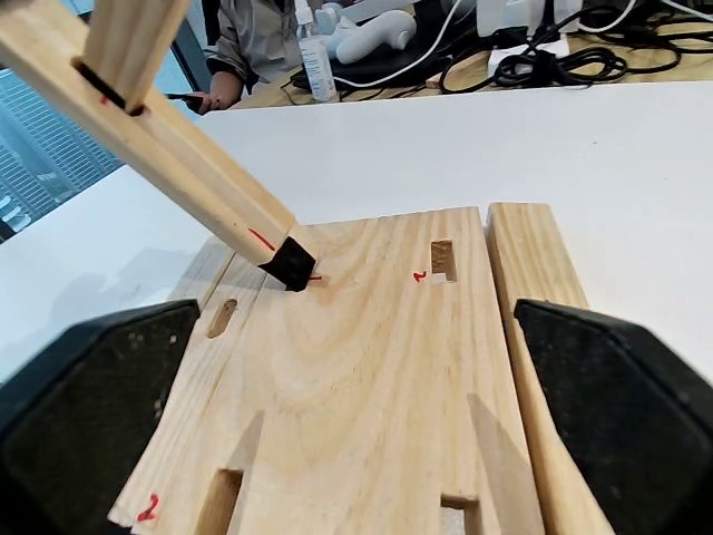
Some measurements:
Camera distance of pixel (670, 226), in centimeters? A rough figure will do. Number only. 20
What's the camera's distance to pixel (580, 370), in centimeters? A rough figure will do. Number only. 7
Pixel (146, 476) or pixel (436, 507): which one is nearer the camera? pixel (436, 507)
